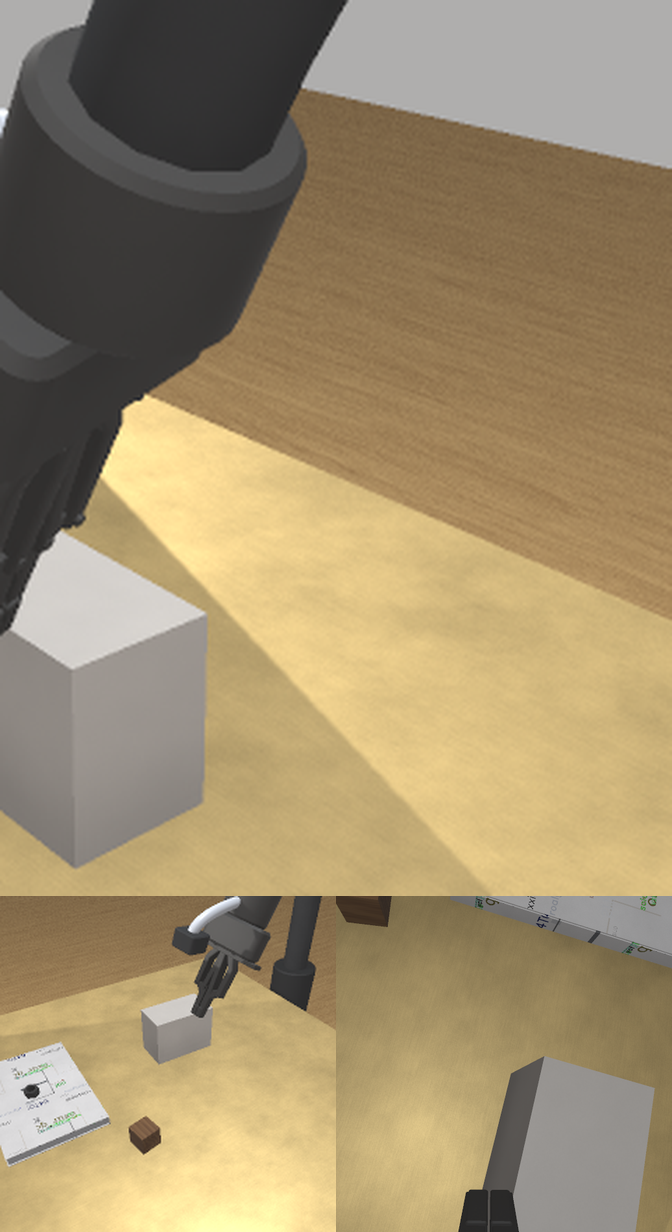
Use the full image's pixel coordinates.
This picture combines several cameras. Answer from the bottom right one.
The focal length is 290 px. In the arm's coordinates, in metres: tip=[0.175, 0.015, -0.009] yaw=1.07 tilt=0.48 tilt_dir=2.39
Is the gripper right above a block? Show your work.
Block: at (571, 1148)
Spot straight below the gripper: (473, 1164)
Error right in the image ≈ 0.035 m
Error up in the image ≈ 0.021 m
Image right, in the arm's axes = (cos(yaw), sin(yaw)) = (cos(1.07), sin(1.07)) = (0.480, 0.877)
Image up, in the arm's axes = (-sin(yaw), cos(yaw)) = (-0.877, 0.480)
Move = error right * image right + error up * image up = 0.035 * (0.480, 0.877) + 0.021 * (-0.877, 0.480) = (-0.002, 0.041) m
New position = tip + move = (0.175, 0.015) + (-0.002, 0.041) = (0.173, 0.056) m
Distance to move = sqrt((-0.002)^2 + 0.041^2) = 0.041 m
Lined up (within 0.02 m)? 0.041 >= 0.02, so no
